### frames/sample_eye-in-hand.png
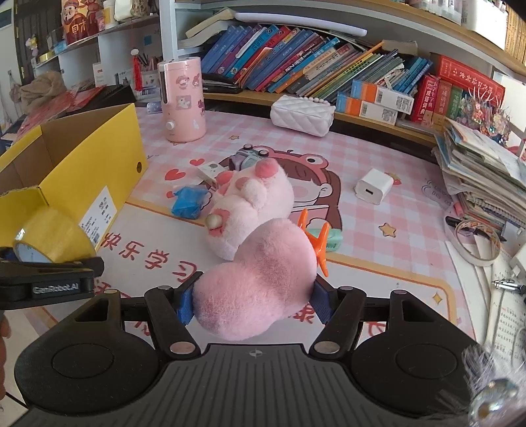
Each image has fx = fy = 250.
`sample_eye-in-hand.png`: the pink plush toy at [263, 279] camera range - 11.0 cm.
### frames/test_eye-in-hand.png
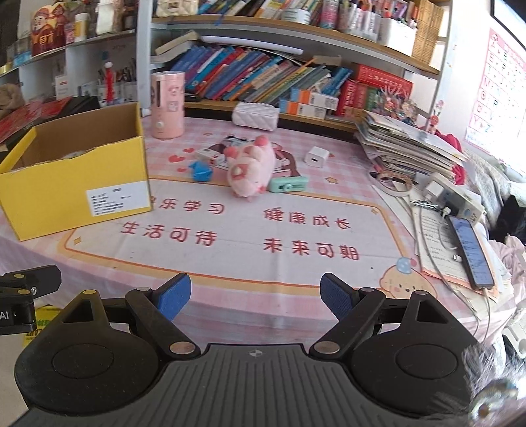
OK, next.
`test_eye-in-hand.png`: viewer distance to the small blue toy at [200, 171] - 40.3 cm.
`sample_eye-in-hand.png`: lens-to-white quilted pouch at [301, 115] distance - 44.1 cm.
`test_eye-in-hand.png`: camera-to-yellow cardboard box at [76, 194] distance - 26.1 cm.
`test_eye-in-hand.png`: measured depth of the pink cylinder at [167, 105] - 49.3 cm.
